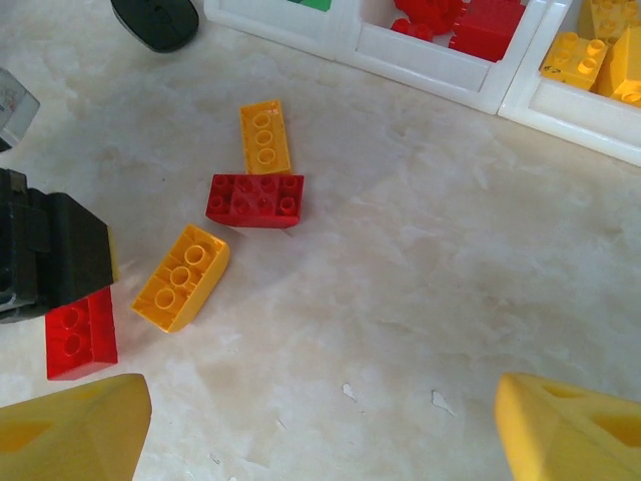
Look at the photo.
the yellow brick seen at [178, 288] width across (cm): 4
the black mouse seen at [163, 24] to the yellow brick seen at [178, 288] dist (cm): 23
the yellow brick seen at [178, 288] depth (from camera) (cm): 24
the yellow brick seen at [178, 288] span (cm): 6
closer to viewer the red lego seen at [78, 328] vs the black mouse: red lego
